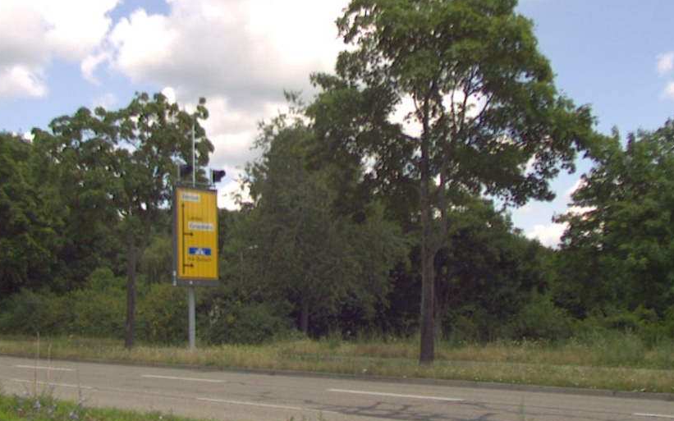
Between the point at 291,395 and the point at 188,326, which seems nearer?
the point at 291,395

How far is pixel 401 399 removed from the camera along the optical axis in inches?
631

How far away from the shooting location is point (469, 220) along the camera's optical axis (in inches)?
1682

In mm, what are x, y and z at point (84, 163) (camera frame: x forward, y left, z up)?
(27214, 8528, 1557)

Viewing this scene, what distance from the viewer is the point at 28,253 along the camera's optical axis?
112 feet

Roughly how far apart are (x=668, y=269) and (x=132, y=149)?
71.7ft

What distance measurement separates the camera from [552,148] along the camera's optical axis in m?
22.0

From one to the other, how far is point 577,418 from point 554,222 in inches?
1074

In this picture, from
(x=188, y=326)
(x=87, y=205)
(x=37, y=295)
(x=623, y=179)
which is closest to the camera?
(x=87, y=205)

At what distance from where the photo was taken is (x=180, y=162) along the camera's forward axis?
2948cm

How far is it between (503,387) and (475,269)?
23765 mm

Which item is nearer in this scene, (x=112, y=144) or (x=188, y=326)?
(x=112, y=144)

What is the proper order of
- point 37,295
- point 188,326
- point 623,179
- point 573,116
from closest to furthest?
point 573,116 < point 188,326 < point 623,179 < point 37,295

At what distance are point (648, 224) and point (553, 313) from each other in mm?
15419

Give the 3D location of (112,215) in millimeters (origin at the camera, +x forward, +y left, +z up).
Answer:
(26232, 7325, -150)

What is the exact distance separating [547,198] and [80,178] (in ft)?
49.0

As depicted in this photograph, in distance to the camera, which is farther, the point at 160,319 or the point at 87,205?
the point at 160,319

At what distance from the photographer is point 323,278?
33.2 meters

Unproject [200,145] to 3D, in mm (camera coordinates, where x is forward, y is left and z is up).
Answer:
(30399, 5080, 2330)

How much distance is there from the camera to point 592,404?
1573 cm

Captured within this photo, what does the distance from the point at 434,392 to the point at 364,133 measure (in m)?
9.02

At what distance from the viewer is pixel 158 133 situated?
28131mm

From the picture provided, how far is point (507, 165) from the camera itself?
1958 centimetres
